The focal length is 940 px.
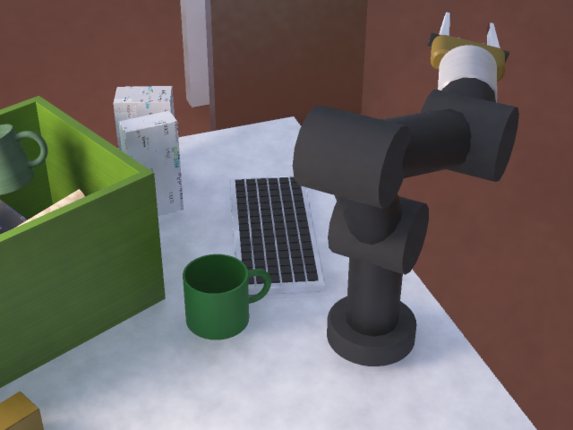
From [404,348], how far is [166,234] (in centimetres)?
45.5

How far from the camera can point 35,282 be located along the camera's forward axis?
3.917 feet

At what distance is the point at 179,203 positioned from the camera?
1.560m

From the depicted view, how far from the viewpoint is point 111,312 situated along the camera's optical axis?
131.5 cm

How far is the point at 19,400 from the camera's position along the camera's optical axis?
1129 millimetres

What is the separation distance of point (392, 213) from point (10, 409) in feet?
1.686

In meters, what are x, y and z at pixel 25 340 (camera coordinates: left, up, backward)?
(0.343, -0.165, -1.225)

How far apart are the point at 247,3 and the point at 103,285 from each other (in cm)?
166.7

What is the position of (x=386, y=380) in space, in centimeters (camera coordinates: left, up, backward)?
(-13.2, -21.8, -125.0)

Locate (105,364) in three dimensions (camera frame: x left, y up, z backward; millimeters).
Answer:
(246, -202, -1269)

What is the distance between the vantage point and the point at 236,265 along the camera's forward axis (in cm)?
133.2

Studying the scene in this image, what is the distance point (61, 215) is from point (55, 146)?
28.2 centimetres

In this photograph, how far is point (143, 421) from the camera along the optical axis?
46.67 inches

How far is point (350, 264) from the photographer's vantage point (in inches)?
48.48

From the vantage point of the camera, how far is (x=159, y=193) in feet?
5.025

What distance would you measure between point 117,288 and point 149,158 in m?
0.267

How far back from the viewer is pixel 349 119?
1.015 m
